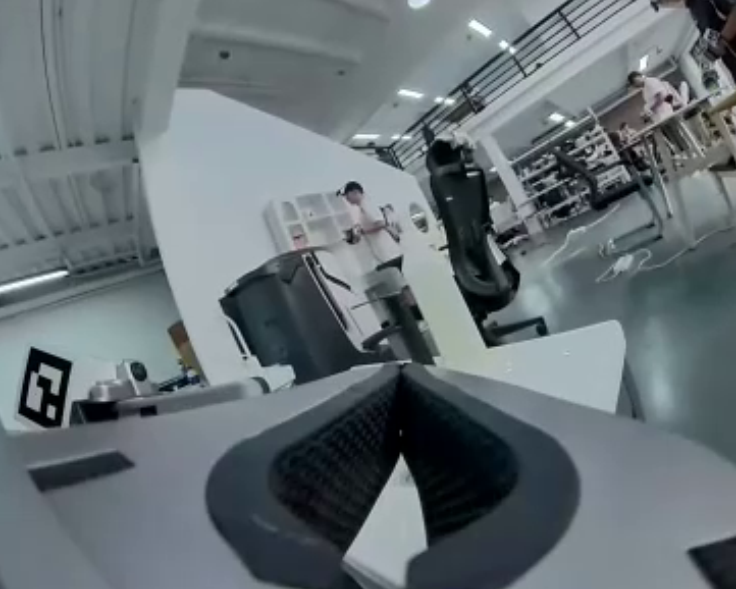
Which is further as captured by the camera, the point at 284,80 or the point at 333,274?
the point at 284,80

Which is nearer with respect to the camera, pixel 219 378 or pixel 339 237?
pixel 219 378

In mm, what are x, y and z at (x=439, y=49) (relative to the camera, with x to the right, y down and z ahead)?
(1626, -5734, 5638)

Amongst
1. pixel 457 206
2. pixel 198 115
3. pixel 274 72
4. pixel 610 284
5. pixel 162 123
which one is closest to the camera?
pixel 457 206

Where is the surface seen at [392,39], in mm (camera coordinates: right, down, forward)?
(447, -5781, 5466)

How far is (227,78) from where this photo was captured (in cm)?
508.3

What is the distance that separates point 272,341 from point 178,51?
1.851m

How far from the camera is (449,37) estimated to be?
5323 mm

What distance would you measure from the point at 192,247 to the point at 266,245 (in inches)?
45.56

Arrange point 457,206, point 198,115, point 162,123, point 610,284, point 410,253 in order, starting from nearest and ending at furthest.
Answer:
point 410,253 < point 457,206 < point 610,284 < point 162,123 < point 198,115

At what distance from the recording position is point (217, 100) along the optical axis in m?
3.171

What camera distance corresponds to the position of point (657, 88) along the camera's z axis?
7.557 feet

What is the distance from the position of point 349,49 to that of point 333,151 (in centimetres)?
369.0

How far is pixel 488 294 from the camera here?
132.6 centimetres

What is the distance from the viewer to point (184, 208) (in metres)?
2.010

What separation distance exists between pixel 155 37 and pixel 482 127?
577.9cm

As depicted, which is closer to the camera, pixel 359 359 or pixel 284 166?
pixel 359 359

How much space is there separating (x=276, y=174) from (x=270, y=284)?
7.032 feet

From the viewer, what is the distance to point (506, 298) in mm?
1361

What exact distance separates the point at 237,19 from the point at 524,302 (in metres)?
6.271

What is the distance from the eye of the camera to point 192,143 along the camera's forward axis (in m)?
2.893

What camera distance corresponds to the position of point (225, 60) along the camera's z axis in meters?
4.584

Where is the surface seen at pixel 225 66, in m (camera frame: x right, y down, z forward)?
(-2.990, -4.291, 4.745)
